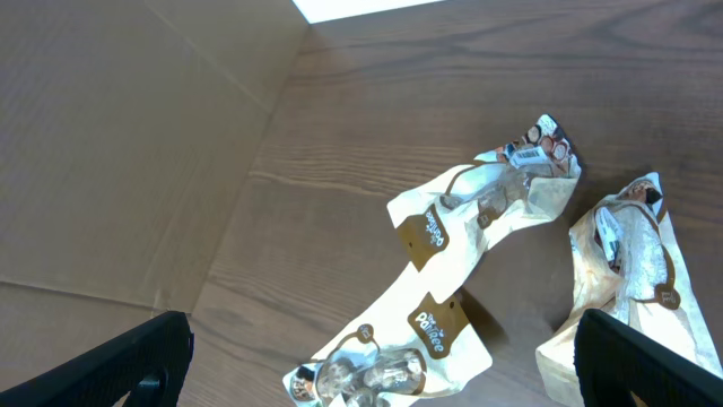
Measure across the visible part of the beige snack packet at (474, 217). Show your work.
Real size: about 20.6 cm
Edges: (409, 254), (576, 161)
Size in the image = sqrt((576 - 409)^2 + (254 - 161)^2) = 191 px
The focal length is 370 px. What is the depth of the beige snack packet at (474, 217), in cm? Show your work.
Distance from the camera = focal length * real size / size in the image = 370 * 20.6 / 191 = 39.9 cm
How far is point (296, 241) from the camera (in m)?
0.56
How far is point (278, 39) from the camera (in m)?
0.70
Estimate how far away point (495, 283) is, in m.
0.40
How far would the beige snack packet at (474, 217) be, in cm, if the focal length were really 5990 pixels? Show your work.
Distance from the camera = focal length * real size / size in the image = 5990 * 20.6 / 191 = 646.0 cm
